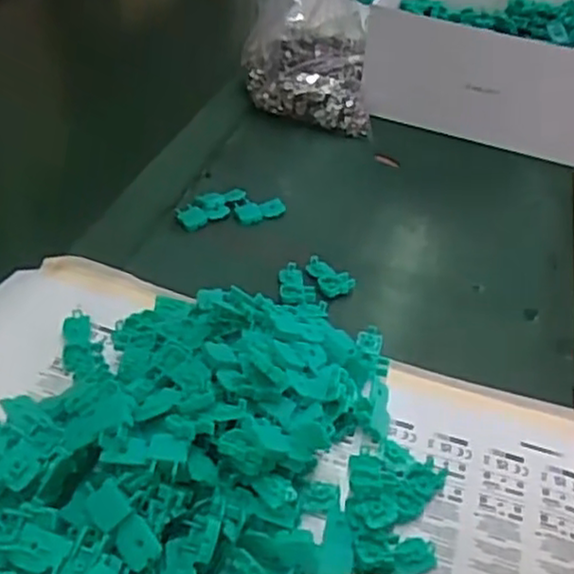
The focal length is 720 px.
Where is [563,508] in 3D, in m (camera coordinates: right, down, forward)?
(0.161, 0.129, 0.417)

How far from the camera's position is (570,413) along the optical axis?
473 millimetres

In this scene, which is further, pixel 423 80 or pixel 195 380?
pixel 423 80

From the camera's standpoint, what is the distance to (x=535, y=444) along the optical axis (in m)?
0.451

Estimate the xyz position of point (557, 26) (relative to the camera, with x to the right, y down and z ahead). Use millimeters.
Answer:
(309, -298, 790)

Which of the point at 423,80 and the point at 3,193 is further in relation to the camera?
the point at 3,193

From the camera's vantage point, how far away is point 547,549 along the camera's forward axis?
1.300ft

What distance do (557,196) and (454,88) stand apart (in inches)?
6.22

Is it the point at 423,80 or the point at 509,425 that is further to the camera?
the point at 423,80

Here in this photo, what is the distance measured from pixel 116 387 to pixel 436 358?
222 millimetres

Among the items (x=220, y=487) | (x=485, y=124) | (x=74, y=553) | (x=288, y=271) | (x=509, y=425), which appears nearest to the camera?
(x=74, y=553)

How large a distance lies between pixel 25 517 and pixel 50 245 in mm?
944

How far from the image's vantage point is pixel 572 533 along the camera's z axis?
405mm

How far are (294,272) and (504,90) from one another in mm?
319

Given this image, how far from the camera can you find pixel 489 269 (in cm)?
57.6

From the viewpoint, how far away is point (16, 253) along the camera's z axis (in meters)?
1.239

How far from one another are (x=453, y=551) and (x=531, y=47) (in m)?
0.474

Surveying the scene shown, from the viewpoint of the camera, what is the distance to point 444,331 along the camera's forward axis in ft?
1.744

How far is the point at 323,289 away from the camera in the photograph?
1.795 feet

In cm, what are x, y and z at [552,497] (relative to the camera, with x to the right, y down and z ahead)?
(15.7, 12.4, 42.2)

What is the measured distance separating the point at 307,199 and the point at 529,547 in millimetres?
352

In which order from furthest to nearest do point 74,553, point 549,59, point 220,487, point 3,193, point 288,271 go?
point 3,193 → point 549,59 → point 288,271 → point 220,487 → point 74,553

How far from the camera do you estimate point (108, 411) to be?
0.388m
